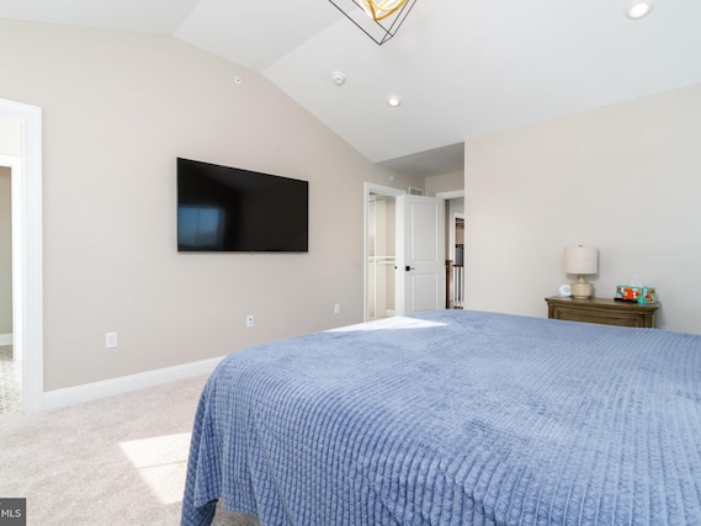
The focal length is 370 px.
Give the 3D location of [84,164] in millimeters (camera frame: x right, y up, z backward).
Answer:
(-1872, 692, -2524)

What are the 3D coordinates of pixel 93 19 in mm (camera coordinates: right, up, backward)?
(-1742, 1648, -2430)

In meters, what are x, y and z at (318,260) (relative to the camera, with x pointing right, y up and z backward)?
(-0.37, 0.03, -4.18)

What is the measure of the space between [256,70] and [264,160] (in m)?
0.86

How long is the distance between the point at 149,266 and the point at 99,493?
5.54 ft

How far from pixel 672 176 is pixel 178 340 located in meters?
4.09

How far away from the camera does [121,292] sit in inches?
107

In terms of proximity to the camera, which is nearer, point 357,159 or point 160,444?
point 160,444

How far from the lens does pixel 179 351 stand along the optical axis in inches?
120

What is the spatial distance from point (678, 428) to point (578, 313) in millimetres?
2546

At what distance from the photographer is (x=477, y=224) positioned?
158 inches

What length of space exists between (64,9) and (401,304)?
4297 mm

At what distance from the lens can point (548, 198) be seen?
11.6 ft

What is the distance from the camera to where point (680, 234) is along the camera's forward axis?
2895mm

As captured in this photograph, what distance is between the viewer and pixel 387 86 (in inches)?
136

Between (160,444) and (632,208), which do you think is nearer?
(160,444)

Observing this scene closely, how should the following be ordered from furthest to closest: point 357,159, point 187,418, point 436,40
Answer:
point 357,159 > point 436,40 > point 187,418

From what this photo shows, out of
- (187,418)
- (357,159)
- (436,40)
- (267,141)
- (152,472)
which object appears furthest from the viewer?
(357,159)

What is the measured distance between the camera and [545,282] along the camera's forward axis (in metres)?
3.57

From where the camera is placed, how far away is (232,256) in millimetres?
3381

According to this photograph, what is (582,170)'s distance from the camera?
10.9ft

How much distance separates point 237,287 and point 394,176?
2.93m

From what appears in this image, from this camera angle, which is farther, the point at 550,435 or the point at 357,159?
the point at 357,159
